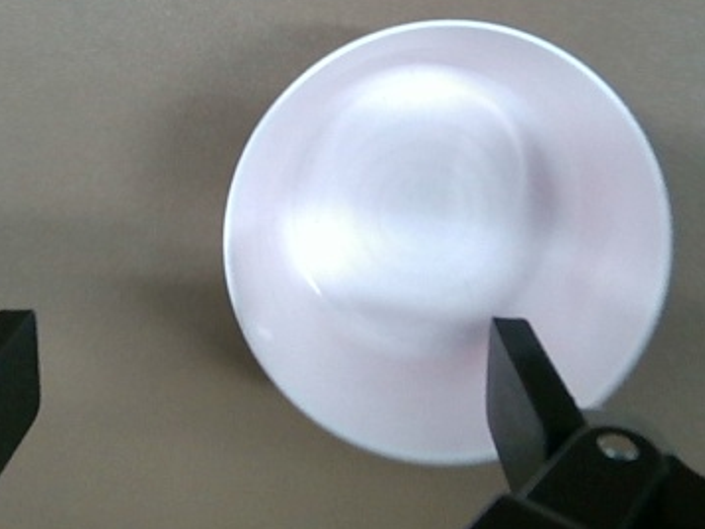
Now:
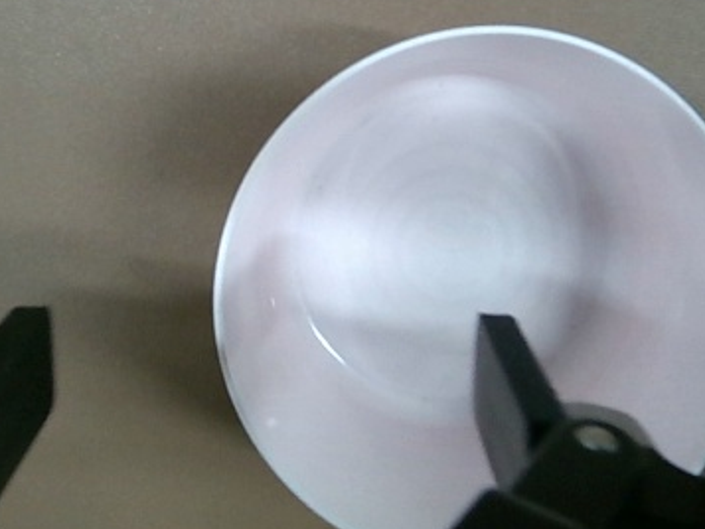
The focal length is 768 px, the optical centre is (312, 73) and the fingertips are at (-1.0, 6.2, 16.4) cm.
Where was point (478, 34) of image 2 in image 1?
[443, 27]
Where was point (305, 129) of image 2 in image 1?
[293, 110]
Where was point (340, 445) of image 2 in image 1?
[330, 370]
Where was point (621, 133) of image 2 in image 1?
[558, 113]
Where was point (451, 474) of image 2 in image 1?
[425, 395]
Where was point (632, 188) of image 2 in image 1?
[569, 162]
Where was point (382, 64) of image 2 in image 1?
[359, 52]
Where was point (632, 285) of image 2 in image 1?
[569, 251]
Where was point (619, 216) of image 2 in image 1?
[560, 190]
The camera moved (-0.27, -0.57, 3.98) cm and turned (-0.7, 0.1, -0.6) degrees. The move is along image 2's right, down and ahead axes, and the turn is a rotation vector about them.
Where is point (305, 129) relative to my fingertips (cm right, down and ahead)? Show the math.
In image 1: (293, 110)
Lens distortion: small
Corrected for the turn = (293, 110) rotated by (0.7, -0.1, 0.6) degrees = (291, 100)
Shift in y = 100 − 129 = -29 px
Pixels from centre = 100 − 73 = 27 px
Depth = (focal length × move down − pixels from centre × move ahead) ÷ shift = (768 × (-0.57) − 27 × 3.98) ÷ (-29) = (-437.76 − 107.46) ÷ (-29) = -545.22 ÷ (-29) = 18.8 cm
Right of the camera = (x − centre x) × depth ÷ focal length = (305 − 312) × 18.8 ÷ 768 = -0.2 cm
Down from the camera = (y − centre y) × depth ÷ focal length = (129 − 73) × 18.8 ÷ 768 = 1.4 cm
Offset = (right, down, depth) − fingertips = (-0.2, 1.4, 18.8) − (-1.0, 6.2, 16.4) = (0.8, -4.8, 2.4) cm
If I closed now, would that point be between the fingertips? no
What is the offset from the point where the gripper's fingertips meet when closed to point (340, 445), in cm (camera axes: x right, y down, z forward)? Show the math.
In image 1: (330, 370)
Lens distortion: small
Corrected for the turn = (330, 370) rotated by (0.7, -0.1, 0.6) degrees = (326, 359)
Shift in y = 359 − 445 = -86 px
Pixels from centre = 359 − 73 = 286 px
Depth = (focal length × move down − pixels from centre × move ahead) ÷ shift = (768 × (-0.57) − 286 × 3.98) ÷ (-86) = (-437.76 − 1138.28) ÷ (-86) = -1576.04 ÷ (-86) = 18.3 cm
Right of the camera = (x − centre x) × depth ÷ focal length = (340 − 312) × 18.3 ÷ 768 = 0.7 cm
Down from the camera = (y − centre y) × depth ÷ focal length = (445 − 73) × 18.3 ÷ 768 = 8.9 cm
Offset = (right, down, depth) − fingertips = (0.7, 8.9, 18.3) − (-1.0, 6.2, 16.4) = (1.7, 2.7, 1.9) cm
If I closed now, would that point be between the fingertips? no
